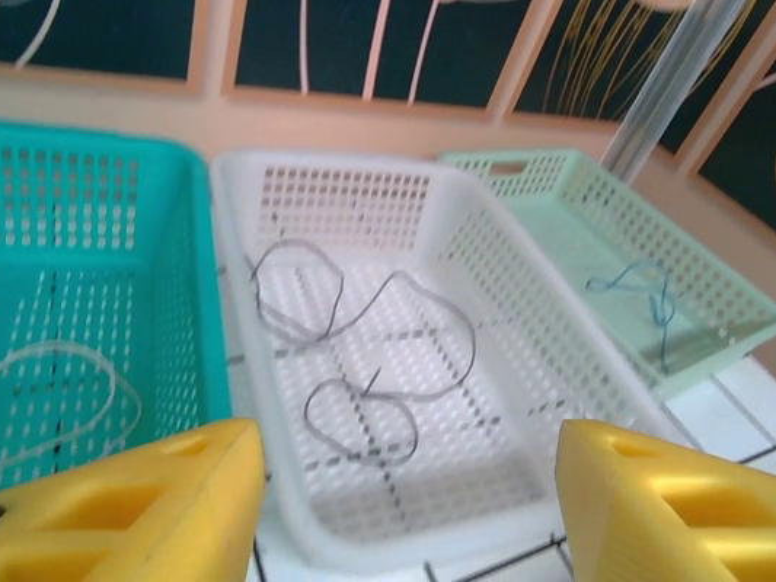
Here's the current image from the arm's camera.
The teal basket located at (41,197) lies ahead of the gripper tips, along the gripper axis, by thirty-four centimetres.
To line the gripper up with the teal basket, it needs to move twenty-eight centimetres left.
